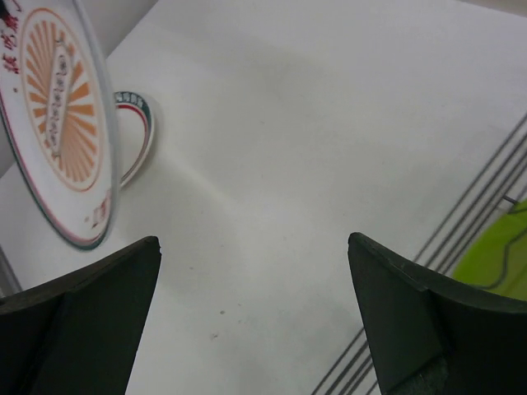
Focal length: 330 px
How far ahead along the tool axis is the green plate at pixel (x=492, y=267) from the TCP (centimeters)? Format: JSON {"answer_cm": 3.9}
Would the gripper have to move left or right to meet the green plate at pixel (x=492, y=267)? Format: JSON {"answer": "right"}
